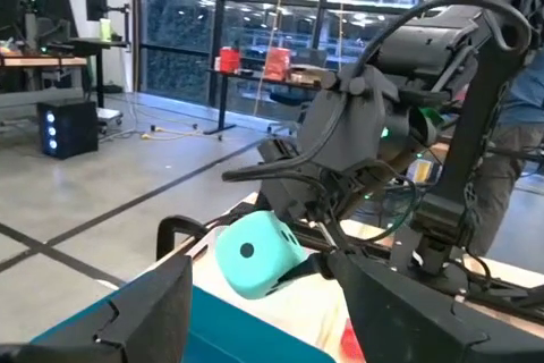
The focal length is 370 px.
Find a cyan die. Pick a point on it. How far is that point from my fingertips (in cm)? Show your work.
Where the fingertips would meet: pixel (274, 271), depth ~ 11.0 cm
Cyan die: pixel (258, 254), depth ~ 40.2 cm
Forward = object depth - fingertip depth = 40.2 - 11.0 = 29.2 cm
Right of the fingertips ~ 1.0 cm
Down from the fingertips ~ 3.2 cm
Distance = sqrt(forward**2 + right**2 + down**2) = sqrt(29.2**2 + 1.0**2 + 3.2**2) = 29.4 cm
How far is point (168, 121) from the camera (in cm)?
498.9
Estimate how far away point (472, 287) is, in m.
0.597
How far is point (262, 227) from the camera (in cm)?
40.8
